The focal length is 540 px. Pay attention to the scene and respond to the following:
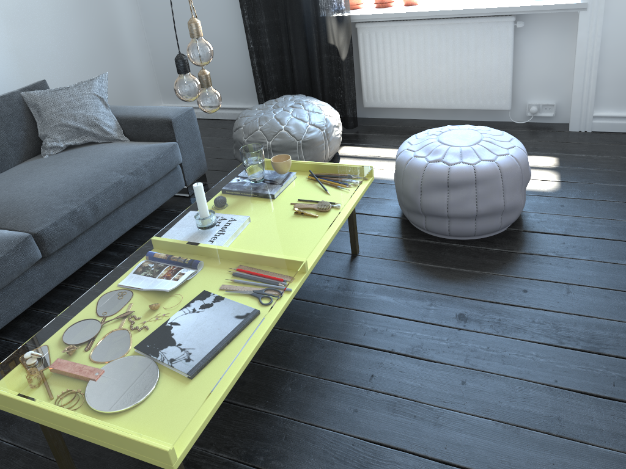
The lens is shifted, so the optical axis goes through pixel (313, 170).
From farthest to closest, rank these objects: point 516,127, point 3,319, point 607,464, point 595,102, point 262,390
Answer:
point 516,127, point 595,102, point 3,319, point 262,390, point 607,464

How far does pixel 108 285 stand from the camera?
1187 centimetres

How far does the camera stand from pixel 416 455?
4.83ft

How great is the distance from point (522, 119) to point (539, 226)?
1.32 meters

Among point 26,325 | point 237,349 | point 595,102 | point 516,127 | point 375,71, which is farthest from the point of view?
point 237,349

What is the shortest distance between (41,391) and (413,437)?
10814 mm

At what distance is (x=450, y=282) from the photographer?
6.96ft

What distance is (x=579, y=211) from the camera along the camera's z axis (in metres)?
2.47

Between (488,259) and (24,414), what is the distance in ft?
5.63

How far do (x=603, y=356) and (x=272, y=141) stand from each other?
1917 mm

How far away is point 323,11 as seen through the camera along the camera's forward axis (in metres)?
3.51

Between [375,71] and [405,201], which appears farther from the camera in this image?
[375,71]

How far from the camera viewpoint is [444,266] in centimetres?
222

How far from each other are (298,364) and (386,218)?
993mm

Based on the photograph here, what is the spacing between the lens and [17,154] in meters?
2.84

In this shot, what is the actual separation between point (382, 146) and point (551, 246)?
1.39 metres

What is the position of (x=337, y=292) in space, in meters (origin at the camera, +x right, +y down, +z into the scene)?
(0.10, 0.49, 2.14)

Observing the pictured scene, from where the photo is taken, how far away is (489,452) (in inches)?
57.0

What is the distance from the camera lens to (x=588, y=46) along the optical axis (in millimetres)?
3078

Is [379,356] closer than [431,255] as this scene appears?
Yes

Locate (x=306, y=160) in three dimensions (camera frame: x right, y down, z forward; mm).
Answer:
(-37, -58, 3104)

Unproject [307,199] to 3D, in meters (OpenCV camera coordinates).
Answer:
(-0.11, 0.64, 11.54)

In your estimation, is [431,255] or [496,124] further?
[496,124]
